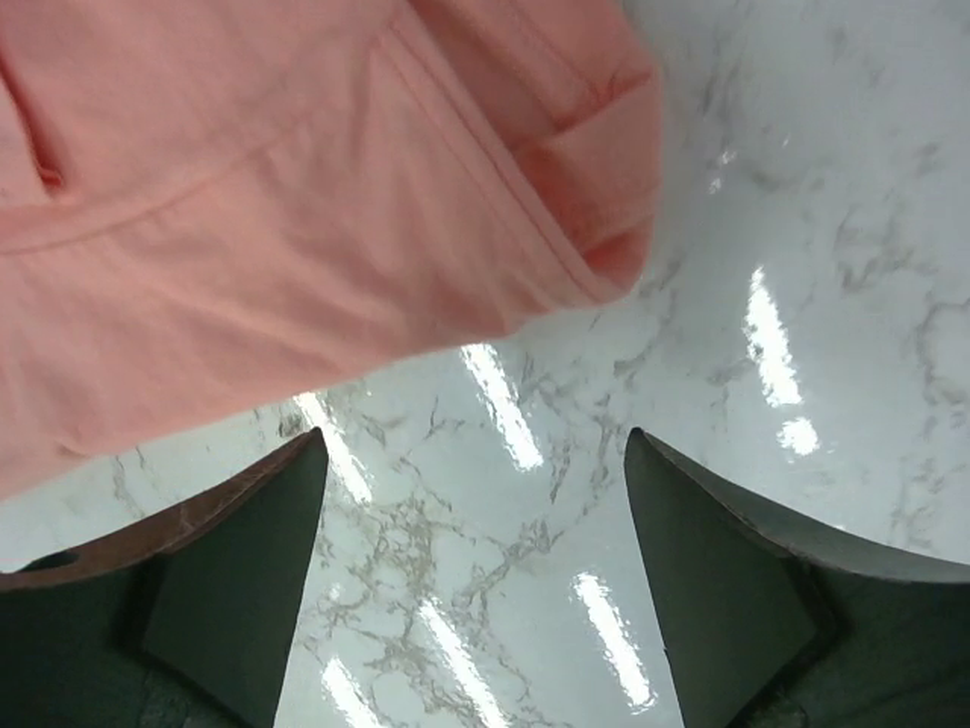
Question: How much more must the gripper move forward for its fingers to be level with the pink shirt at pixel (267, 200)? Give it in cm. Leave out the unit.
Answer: 7.7

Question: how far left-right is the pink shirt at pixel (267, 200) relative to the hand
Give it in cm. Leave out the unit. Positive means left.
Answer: 6.4

